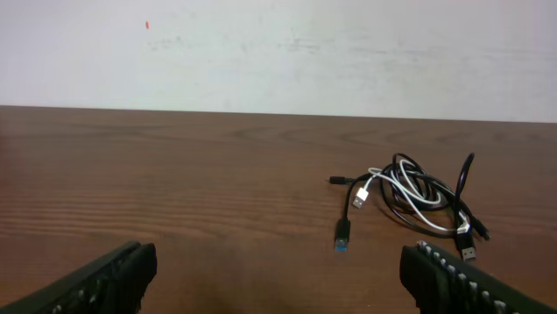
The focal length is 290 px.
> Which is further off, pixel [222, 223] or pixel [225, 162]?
The more distant is pixel [225, 162].
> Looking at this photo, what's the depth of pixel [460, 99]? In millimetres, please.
618 millimeters from the camera.
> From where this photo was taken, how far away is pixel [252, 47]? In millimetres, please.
Estimated at 540 millimeters.
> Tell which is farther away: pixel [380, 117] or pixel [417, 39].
Pixel [380, 117] is the more distant one.
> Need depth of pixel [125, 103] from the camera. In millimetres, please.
Somewhere near 586 millimeters.
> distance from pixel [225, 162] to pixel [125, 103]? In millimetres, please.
My estimate is 298 millimeters.
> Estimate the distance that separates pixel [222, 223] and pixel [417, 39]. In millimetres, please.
The distance is about 501 millimeters.
